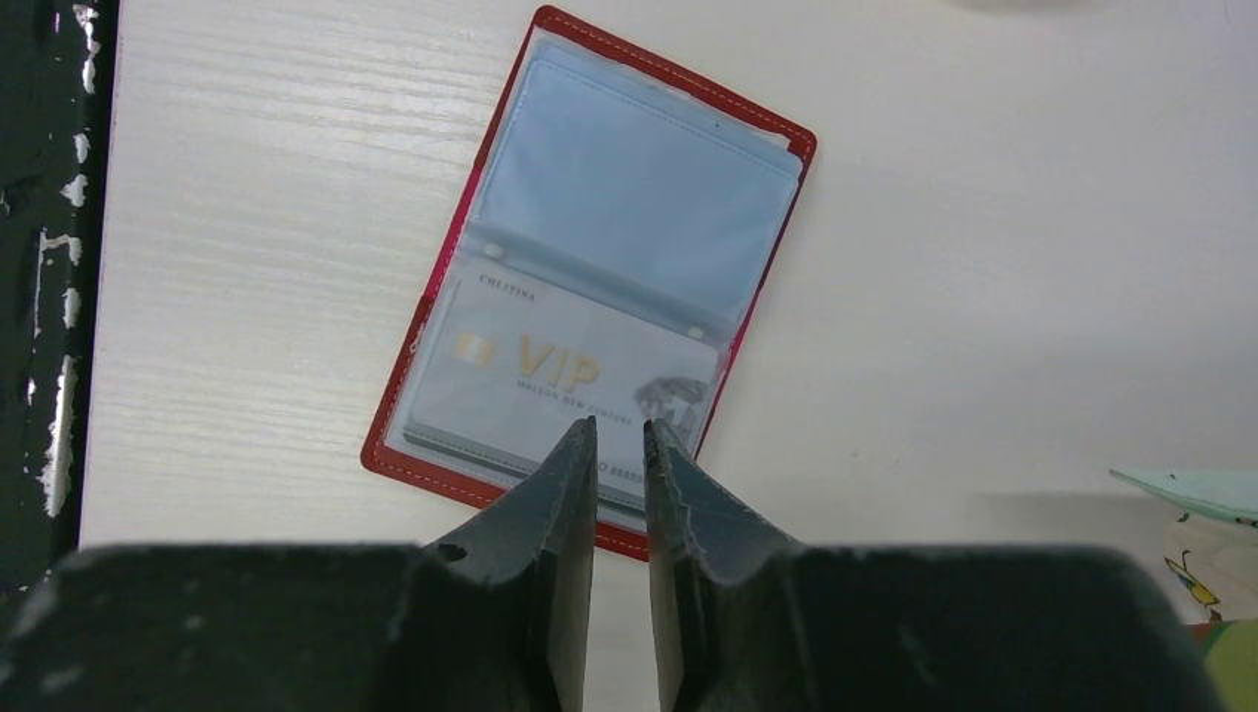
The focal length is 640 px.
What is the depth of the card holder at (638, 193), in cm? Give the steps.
Real size ≈ 10.2 cm
Edge pixels: (447, 233), (739, 348)
Size in the image = √((739 - 447)² + (348 - 233)²) = 314 px
Depth = focal length × real size / size in the image = 640 × 10.2 / 314 = 20.8 cm
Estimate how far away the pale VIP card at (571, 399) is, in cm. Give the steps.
Real size ≈ 9.3 cm
Edge pixels: (421, 346), (695, 443)
Size in the image = √((695 - 421)² + (443 - 346)²) = 291 px
Depth = focal length × real size / size in the image = 640 × 9.3 / 291 = 20.5 cm
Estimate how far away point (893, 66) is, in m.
0.229
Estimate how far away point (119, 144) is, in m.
0.186
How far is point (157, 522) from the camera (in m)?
0.193
